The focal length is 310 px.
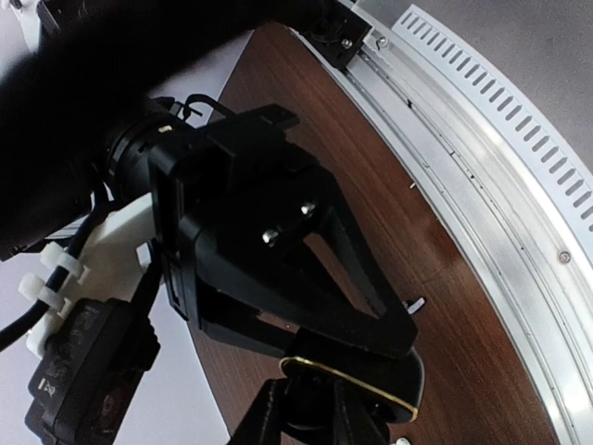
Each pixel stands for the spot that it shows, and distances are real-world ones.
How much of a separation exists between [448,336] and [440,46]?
27.7 cm

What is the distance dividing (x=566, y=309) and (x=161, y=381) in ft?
2.663

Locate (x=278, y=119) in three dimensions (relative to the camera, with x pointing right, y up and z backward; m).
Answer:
(-0.010, 0.045, -0.118)

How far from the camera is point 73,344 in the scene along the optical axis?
68 millimetres

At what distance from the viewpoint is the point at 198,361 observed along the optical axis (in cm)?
75.0

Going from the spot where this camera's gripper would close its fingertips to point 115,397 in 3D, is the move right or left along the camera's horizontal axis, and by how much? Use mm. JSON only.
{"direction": "left", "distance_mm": 62}

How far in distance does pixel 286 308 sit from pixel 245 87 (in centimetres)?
49.4

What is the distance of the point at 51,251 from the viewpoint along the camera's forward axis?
8.5cm

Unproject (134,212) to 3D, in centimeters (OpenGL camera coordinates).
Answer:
(-6.6, 0.7, -10.9)

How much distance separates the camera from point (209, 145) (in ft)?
0.315

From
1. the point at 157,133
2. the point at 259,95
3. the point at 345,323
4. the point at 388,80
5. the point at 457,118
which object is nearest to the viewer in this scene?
the point at 345,323

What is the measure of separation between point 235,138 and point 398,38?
0.273m

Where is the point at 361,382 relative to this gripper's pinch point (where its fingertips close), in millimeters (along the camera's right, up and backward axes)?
(18, 3, -2)

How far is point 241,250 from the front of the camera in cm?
9.7

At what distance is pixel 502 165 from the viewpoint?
0.219m

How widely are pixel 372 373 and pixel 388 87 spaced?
11.27 inches

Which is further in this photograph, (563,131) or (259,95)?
(259,95)

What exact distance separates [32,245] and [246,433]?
5.52 inches

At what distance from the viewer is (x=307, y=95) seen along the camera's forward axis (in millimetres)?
385

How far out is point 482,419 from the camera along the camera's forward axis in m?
0.231

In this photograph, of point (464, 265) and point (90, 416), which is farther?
point (464, 265)

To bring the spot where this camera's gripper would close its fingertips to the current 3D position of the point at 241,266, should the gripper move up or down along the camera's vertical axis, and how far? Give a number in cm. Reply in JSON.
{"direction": "up", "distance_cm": 4.2}

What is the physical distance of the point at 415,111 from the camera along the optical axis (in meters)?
0.276

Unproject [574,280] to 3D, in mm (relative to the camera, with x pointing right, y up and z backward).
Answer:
(209, -37, -177)

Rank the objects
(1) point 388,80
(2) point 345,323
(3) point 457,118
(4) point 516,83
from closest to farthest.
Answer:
1. (2) point 345,323
2. (4) point 516,83
3. (3) point 457,118
4. (1) point 388,80

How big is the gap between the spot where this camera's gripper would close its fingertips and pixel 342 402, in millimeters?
20

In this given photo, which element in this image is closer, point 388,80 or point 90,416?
point 90,416
